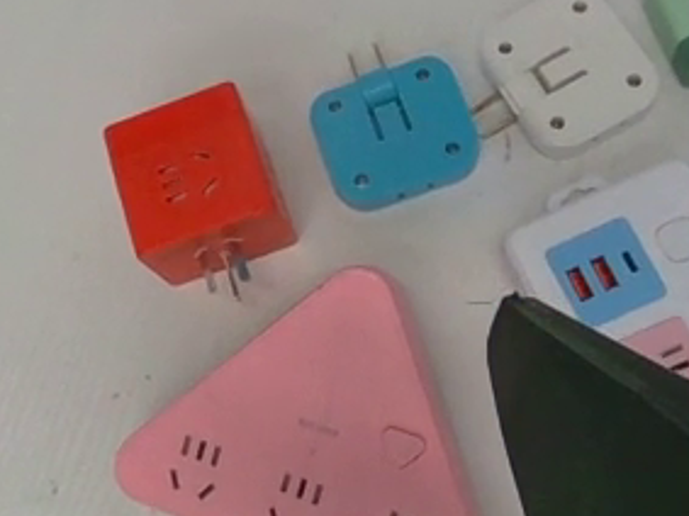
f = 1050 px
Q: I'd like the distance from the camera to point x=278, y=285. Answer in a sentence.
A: It's about 18.1 inches away.
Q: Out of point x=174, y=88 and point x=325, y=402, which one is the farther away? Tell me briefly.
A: Probably point x=174, y=88.
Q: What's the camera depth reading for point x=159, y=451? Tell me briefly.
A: Around 16.3 inches.
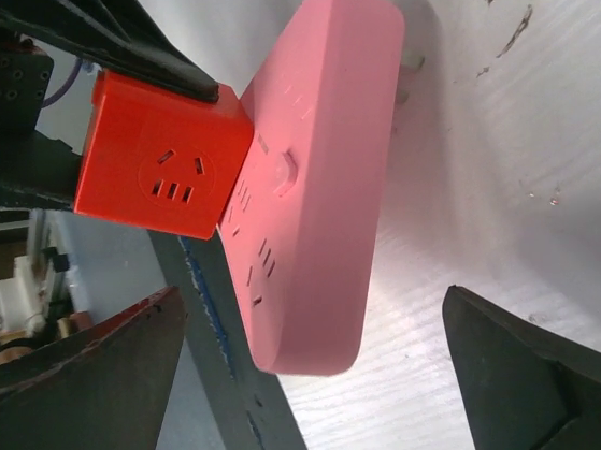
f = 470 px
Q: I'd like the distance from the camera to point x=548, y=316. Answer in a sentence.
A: It's about 6.1 inches away.
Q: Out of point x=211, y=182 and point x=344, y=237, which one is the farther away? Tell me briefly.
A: Probably point x=211, y=182.
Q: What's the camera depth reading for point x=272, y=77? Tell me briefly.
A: Around 7.3 inches.
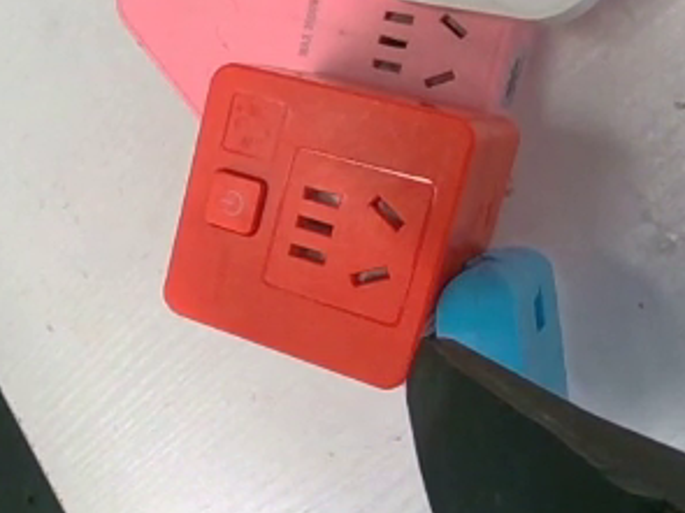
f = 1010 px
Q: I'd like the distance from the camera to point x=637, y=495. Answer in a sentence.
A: It's about 3.7 inches away.
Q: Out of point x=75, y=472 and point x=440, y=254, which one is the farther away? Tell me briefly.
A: Probably point x=75, y=472.
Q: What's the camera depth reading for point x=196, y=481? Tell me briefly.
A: Around 13.8 inches.
